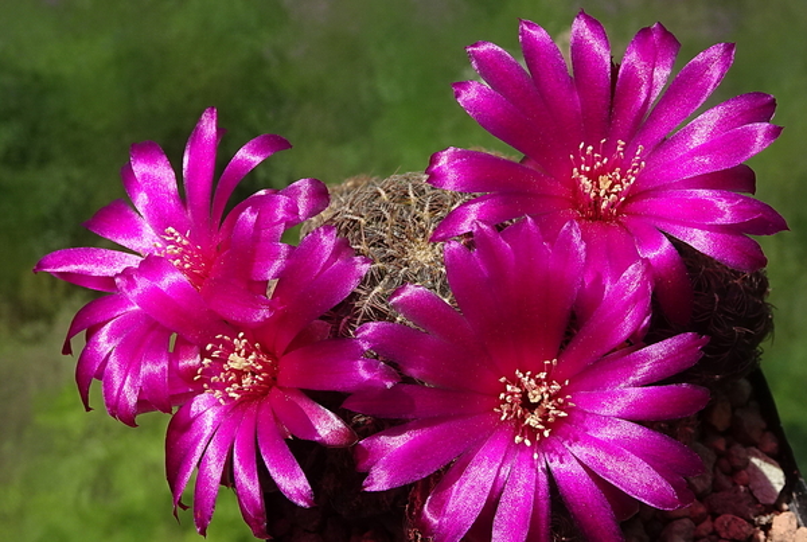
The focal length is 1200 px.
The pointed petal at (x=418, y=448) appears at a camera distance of 13 cm.
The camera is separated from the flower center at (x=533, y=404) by 14 cm.
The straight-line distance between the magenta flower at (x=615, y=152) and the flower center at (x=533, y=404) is 3 cm.
